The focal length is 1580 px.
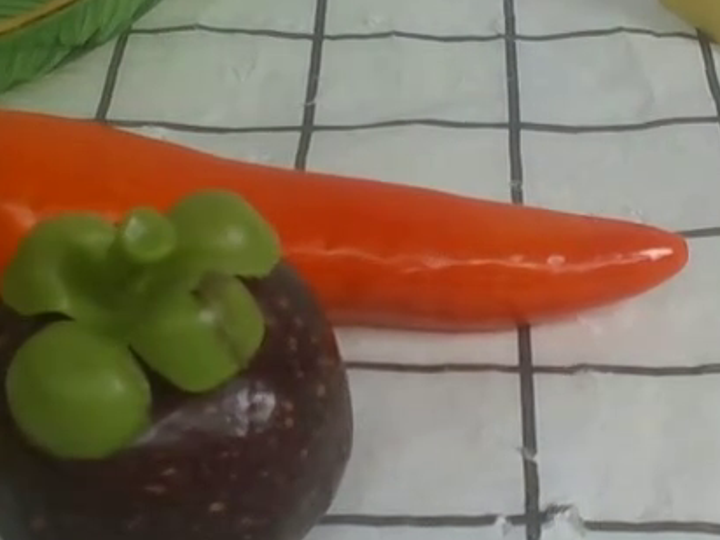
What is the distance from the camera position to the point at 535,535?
0.289 metres

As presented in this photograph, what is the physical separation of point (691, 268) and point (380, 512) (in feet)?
0.318

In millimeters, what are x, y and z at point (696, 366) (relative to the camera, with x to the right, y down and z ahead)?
(69, 20, 321)

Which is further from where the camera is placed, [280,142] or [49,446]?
[280,142]

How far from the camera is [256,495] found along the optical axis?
0.830ft

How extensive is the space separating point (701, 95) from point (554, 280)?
0.097m

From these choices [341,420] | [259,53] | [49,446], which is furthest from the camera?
[259,53]

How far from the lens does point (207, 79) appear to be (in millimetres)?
401

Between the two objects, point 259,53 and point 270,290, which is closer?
point 270,290

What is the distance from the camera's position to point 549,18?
420mm

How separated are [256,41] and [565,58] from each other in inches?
3.15

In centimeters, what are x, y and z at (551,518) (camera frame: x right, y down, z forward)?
(3.6, 4.6, 29.2)

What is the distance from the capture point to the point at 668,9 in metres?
0.421

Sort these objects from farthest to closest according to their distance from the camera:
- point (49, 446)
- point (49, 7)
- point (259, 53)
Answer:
point (259, 53) → point (49, 7) → point (49, 446)

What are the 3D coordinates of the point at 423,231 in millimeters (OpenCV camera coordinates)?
(13, -8, 319)

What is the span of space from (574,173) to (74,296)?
15.5 cm

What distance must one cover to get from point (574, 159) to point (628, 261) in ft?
0.188

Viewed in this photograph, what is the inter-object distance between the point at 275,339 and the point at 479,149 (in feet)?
0.443

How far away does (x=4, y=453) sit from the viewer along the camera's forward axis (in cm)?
25.2

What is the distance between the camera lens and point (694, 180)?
0.367m

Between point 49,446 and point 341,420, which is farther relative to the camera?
point 341,420

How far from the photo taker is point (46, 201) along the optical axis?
1.008 ft

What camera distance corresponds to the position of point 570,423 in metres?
0.310
